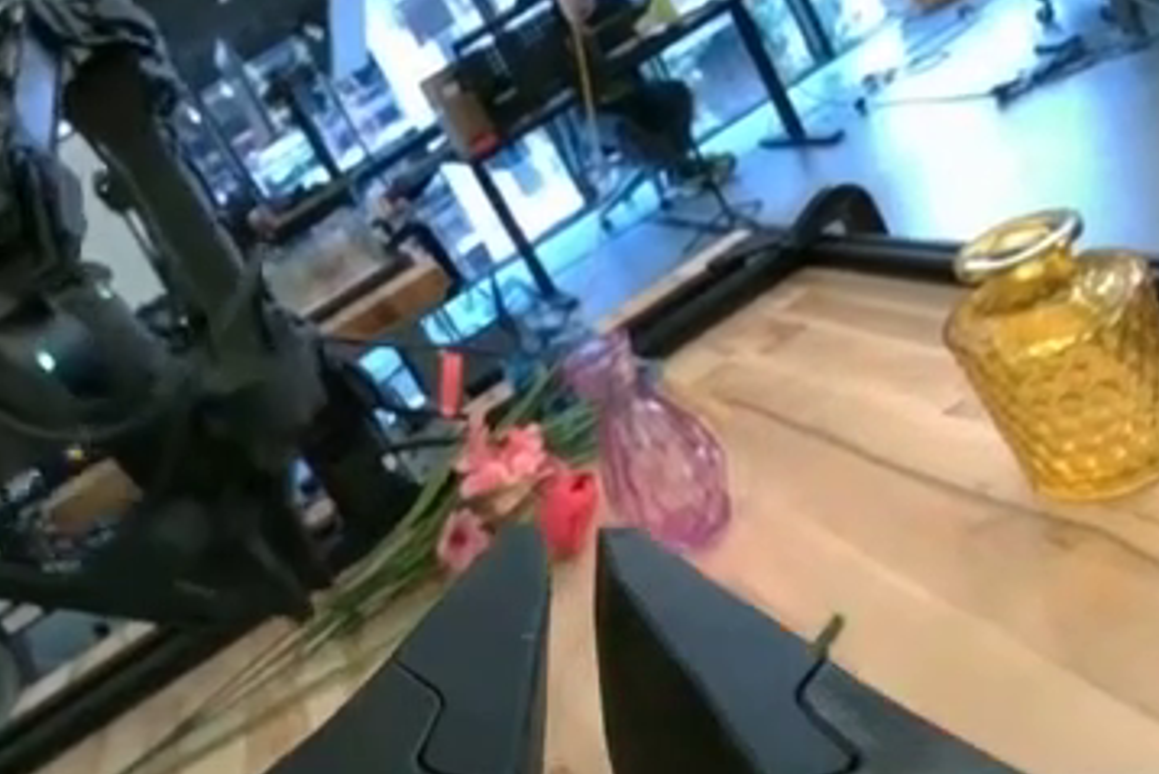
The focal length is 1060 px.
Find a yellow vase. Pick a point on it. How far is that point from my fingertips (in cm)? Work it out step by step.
Where the fingertips would meet: at (592, 579), depth ≈ 10.9 cm
Yellow vase: at (1053, 335), depth ≈ 36.8 cm
Forward = object depth - fingertip depth = 36.8 - 10.9 = 25.9 cm
Right of the fingertips ≈ 18.8 cm
Down from the fingertips ≈ -4.1 cm
Distance = √(forward² + right² + down²) = √(25.9² + 18.8² + (-4.1)²) = 32.3 cm
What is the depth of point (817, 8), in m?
4.713
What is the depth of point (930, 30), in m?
4.799
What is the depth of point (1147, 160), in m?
2.683
